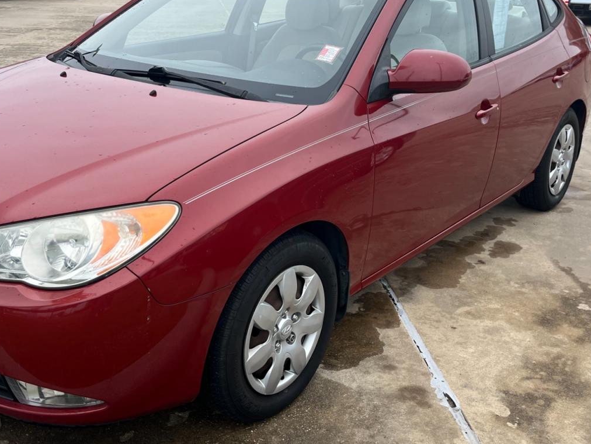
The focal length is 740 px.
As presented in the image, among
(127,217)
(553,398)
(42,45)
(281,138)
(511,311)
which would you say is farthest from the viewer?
(42,45)

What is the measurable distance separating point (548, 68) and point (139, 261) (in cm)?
301

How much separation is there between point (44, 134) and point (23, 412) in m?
0.90

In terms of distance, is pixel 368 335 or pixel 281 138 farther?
pixel 368 335

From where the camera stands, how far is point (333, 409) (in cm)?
275

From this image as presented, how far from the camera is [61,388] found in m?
2.08

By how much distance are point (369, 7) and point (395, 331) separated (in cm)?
140

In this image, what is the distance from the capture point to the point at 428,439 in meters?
2.63

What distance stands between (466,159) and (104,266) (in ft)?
6.60

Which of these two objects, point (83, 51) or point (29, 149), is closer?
point (29, 149)

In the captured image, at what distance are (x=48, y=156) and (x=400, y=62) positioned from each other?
1.40 metres

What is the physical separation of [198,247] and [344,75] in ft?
3.46

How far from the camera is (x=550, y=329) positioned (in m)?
3.45

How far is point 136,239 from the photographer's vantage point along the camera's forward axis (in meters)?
2.06

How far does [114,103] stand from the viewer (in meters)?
2.70

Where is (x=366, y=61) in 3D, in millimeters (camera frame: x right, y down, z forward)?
(274, -623, 2875)

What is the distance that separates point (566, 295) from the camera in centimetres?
379

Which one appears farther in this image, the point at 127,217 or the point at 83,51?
the point at 83,51

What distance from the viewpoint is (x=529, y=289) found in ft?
12.6

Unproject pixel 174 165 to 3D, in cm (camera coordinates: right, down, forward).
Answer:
(-37, -17, 224)

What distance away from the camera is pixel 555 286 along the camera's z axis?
153 inches

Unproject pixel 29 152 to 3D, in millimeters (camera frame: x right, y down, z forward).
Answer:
(-845, -218, 2315)

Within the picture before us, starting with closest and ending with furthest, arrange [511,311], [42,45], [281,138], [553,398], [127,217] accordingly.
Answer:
[127,217] → [281,138] → [553,398] → [511,311] → [42,45]
